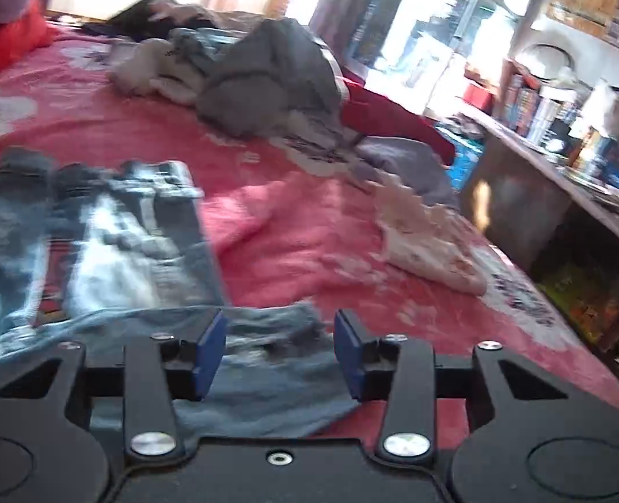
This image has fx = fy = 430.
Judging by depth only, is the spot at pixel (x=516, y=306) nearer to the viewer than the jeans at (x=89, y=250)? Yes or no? no
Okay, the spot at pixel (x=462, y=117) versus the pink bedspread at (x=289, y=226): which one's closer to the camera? The pink bedspread at (x=289, y=226).
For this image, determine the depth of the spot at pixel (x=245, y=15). 111.1 cm or so.
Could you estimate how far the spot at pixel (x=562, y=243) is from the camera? Somewhere near 111.9 cm.
